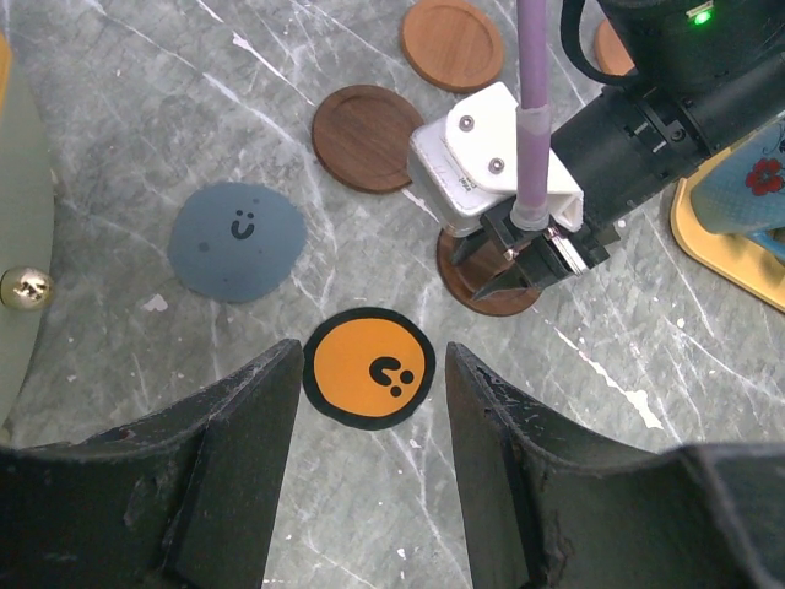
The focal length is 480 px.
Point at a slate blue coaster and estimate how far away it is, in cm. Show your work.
Position in the image: (237, 242)
Opposite edges: (209, 297), (262, 184)
Apparent size = √((262 - 209)² + (297 - 184)²) = 125 px
True size ≈ 8.8 cm
Distance = focal length × true size / apparent size = 480 × 8.8 / 125 = 33.8 cm
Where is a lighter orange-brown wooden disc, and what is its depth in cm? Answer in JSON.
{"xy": [454, 43], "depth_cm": 39.9}
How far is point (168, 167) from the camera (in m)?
0.325
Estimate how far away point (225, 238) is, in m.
0.323
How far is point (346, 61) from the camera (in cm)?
37.7
